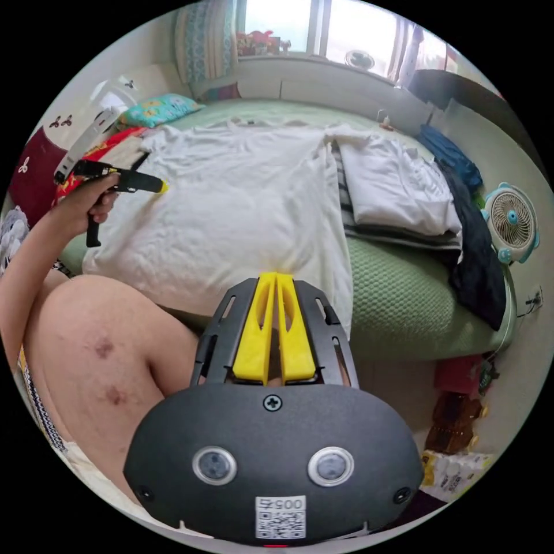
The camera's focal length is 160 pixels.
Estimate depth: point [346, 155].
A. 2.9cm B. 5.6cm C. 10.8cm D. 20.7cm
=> D. 20.7cm
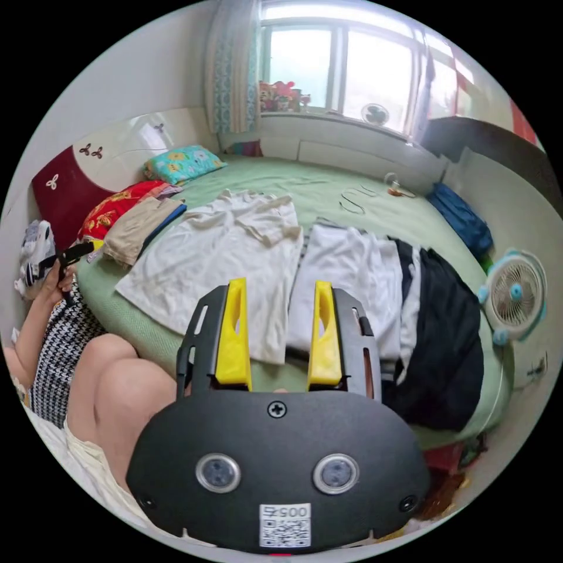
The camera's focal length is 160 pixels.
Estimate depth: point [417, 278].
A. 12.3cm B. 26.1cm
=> B. 26.1cm
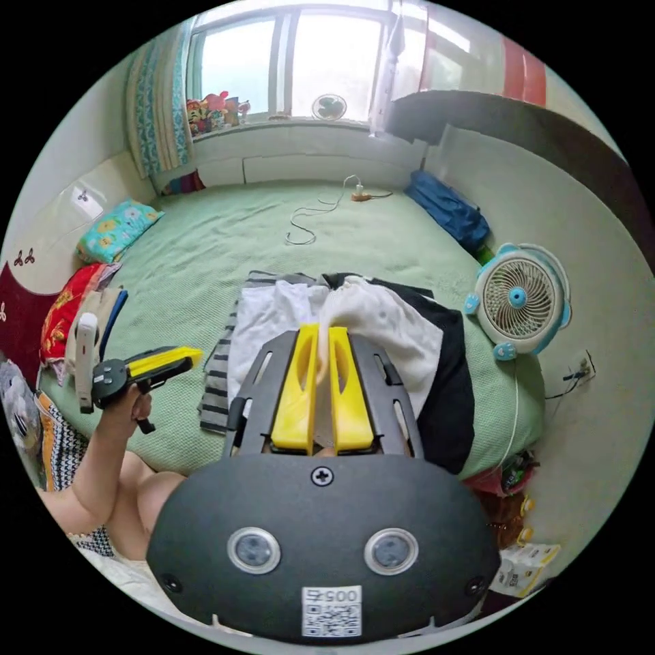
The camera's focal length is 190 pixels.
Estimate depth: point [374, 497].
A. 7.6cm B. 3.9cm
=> B. 3.9cm
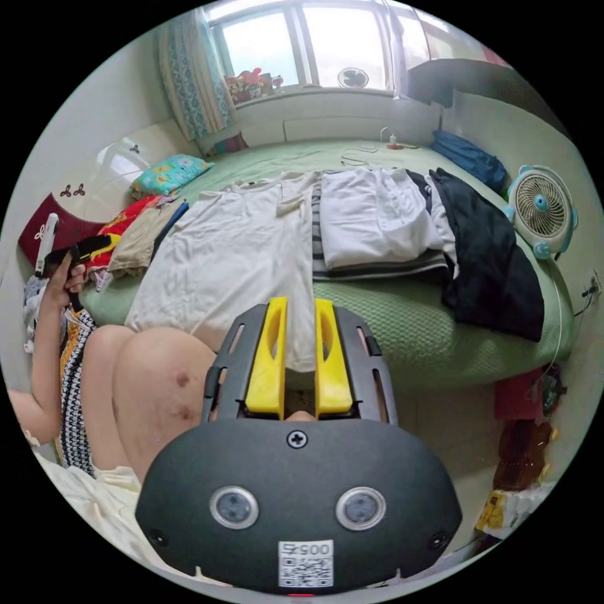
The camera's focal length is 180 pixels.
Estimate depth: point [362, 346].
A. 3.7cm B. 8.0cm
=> B. 8.0cm
